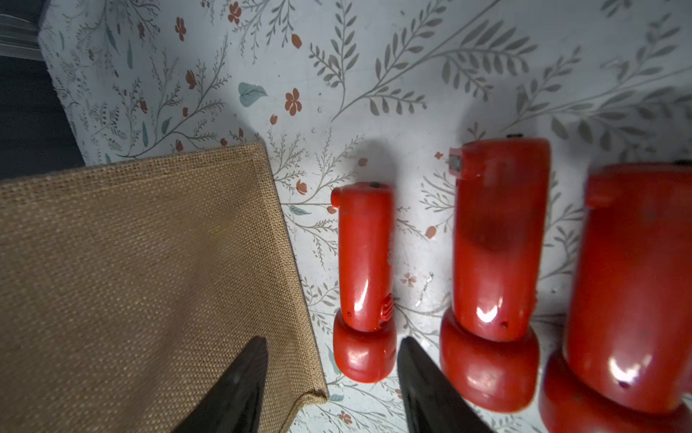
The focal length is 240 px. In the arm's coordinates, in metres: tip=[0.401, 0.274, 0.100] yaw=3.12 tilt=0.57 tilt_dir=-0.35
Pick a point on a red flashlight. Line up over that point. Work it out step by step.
Red flashlight: at (364, 262)
Where the gripper would land: (394, 273)
Error right in the picture: about -0.014 m
Error up in the picture: about 0.008 m
Picture right, in the arm's axes = (cos(yaw), sin(yaw)) = (cos(3.12), sin(3.12)) = (-1.000, 0.022)
Picture up, in the arm's axes = (-sin(yaw), cos(yaw)) = (-0.022, -1.000)
Move = error right * picture right + error up * picture up = -0.014 * (-1.000, 0.022) + 0.008 * (-0.022, -1.000) = (0.014, -0.008) m
New position = tip + move = (0.401, 0.274) + (0.014, -0.008) = (0.415, 0.266) m
Distance to move = sqrt(0.014^2 + (-0.008)^2) = 0.016 m
Already lined up (within 0.02 m)? 0.016 < 0.02, so yes
